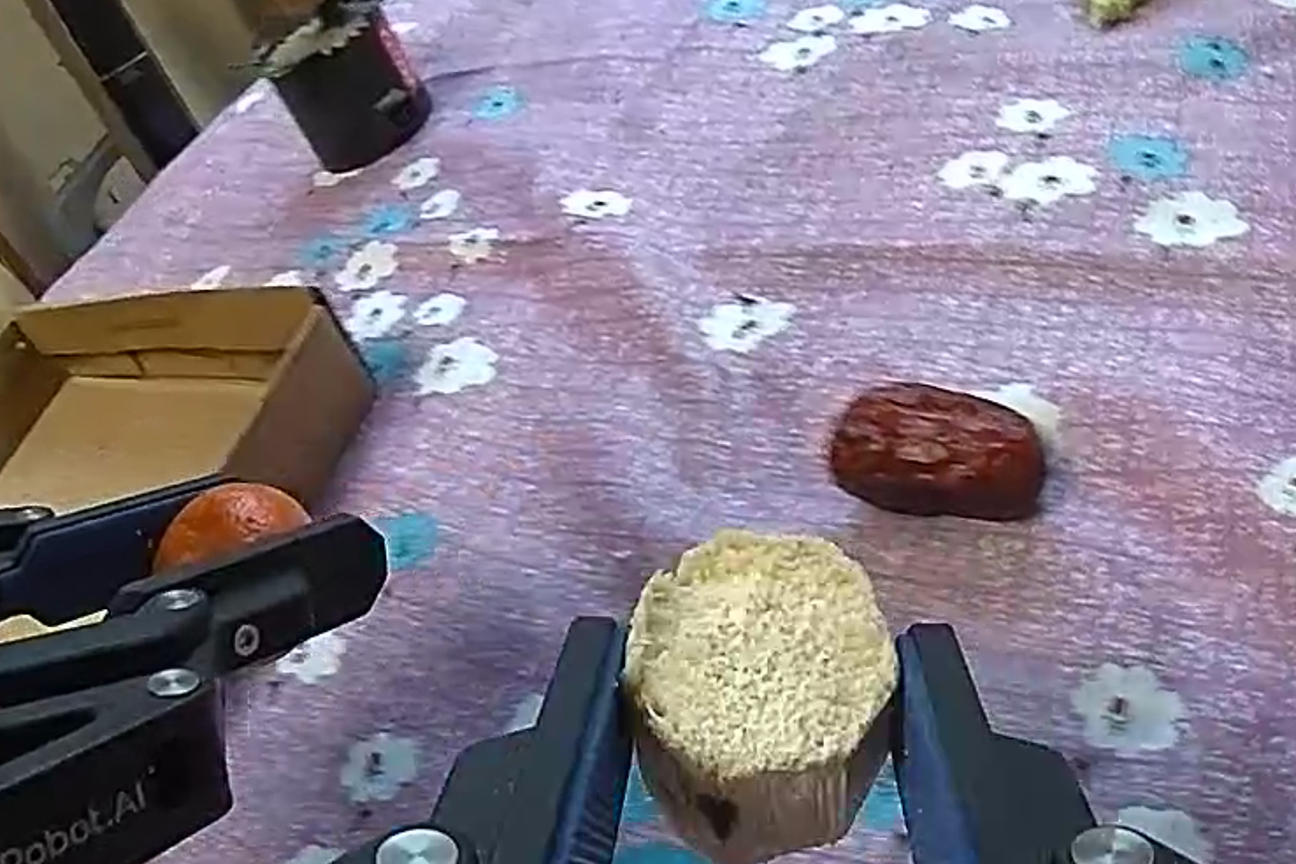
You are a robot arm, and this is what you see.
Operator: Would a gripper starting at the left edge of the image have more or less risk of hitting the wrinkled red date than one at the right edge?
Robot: less
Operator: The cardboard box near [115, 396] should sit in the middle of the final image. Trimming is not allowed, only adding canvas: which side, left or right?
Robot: left
